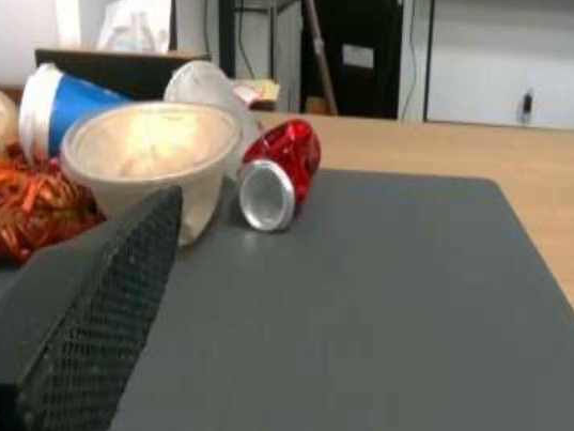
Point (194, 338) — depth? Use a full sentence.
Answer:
Point (194, 338) has a depth from the camera of 0.366 m.
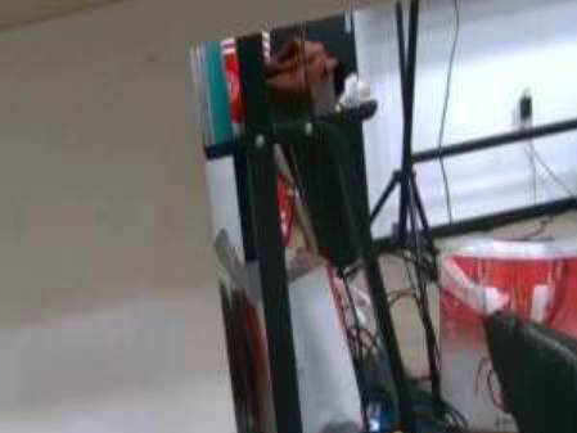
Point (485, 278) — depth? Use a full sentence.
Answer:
Point (485, 278) has a depth from the camera of 1.399 m.
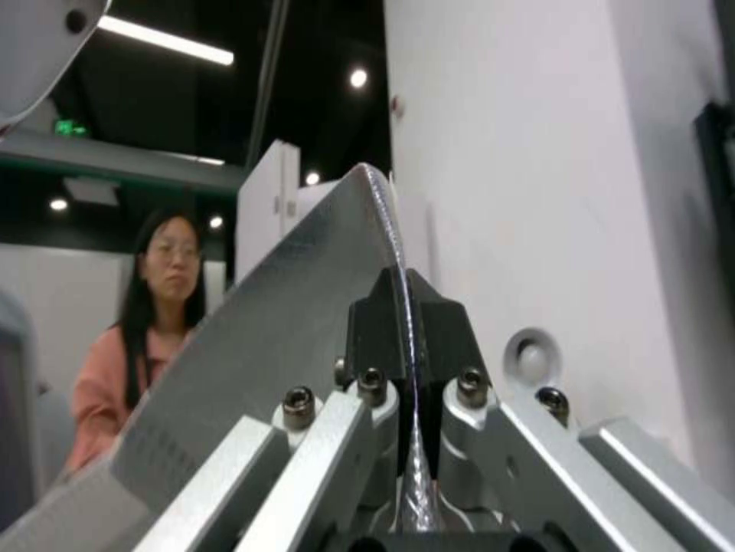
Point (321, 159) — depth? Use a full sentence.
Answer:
Point (321, 159) has a depth from the camera of 4.809 m.
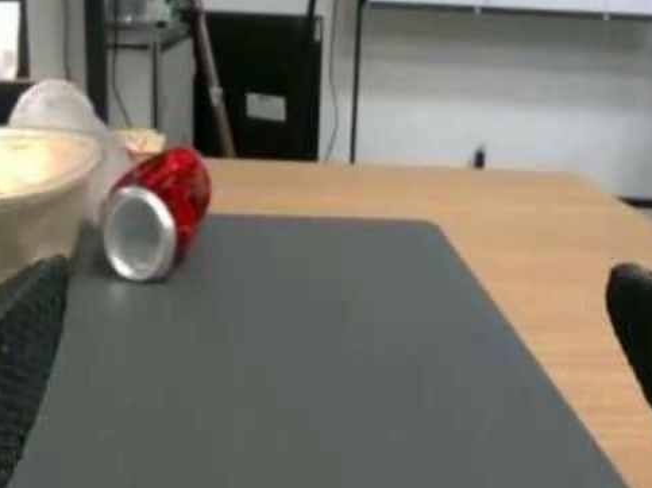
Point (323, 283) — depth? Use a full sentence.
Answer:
Point (323, 283) has a depth from the camera of 0.494 m.
